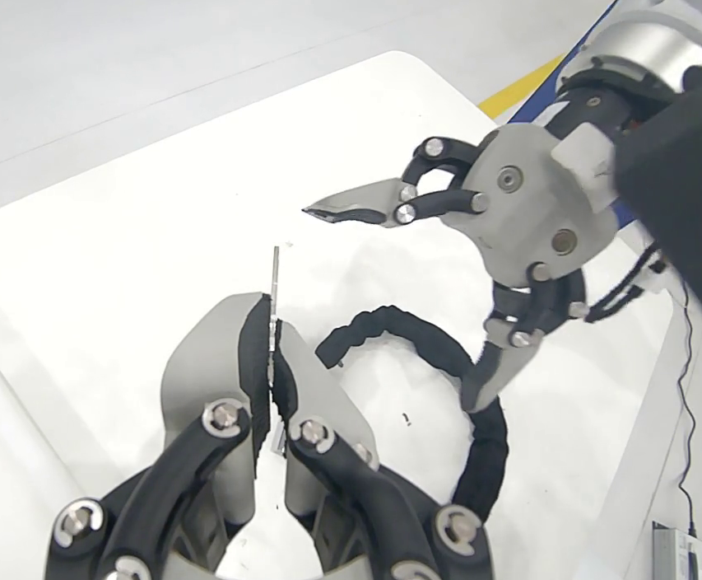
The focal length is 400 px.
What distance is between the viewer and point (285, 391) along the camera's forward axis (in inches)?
4.16

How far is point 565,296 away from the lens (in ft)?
0.719

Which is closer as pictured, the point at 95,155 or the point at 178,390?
the point at 178,390

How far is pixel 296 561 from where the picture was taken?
27.1cm

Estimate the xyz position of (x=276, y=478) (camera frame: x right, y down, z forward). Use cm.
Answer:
(-5.6, 14.9, 29.5)

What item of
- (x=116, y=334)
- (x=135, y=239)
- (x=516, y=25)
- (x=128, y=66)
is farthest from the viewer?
(x=516, y=25)

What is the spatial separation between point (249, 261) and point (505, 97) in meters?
2.197

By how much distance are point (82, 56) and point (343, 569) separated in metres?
1.721

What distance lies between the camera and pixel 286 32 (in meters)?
1.746

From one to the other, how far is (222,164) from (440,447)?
1.209ft

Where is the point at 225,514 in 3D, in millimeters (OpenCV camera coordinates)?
(-28, 52, 82)

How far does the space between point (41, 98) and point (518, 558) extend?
1.581 m

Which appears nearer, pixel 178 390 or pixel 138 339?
pixel 178 390

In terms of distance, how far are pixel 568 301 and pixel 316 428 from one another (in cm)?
17.7

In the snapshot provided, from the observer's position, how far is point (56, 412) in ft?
0.810

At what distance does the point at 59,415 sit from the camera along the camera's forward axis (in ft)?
0.810

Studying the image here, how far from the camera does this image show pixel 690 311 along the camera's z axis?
194.4 centimetres

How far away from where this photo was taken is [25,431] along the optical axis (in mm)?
206

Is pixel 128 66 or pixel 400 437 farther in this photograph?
pixel 128 66

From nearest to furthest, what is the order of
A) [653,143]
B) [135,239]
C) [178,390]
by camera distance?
[178,390]
[653,143]
[135,239]

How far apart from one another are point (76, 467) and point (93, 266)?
170mm

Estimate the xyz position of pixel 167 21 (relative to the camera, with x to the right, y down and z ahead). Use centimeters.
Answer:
(-70.6, -105.7, 148.6)

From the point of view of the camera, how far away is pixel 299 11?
1.858 m
